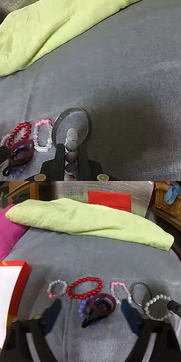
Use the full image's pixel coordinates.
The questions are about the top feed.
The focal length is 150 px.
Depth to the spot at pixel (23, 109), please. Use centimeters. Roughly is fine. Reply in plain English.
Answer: The distance from the camera to the spot at pixel (23, 109) is 30 centimeters.
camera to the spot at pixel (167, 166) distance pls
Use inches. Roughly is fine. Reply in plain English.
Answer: From the lens, the spot at pixel (167, 166) is about 4 inches away.
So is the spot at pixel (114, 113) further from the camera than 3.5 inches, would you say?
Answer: Yep.
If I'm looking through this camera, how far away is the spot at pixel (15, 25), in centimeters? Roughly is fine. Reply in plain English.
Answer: From the lens, the spot at pixel (15, 25) is about 45 centimeters away.
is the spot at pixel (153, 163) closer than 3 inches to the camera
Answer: Nope.
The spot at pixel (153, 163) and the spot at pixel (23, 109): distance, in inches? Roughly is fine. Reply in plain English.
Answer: distance from the spot at pixel (153, 163) to the spot at pixel (23, 109) is roughly 11 inches
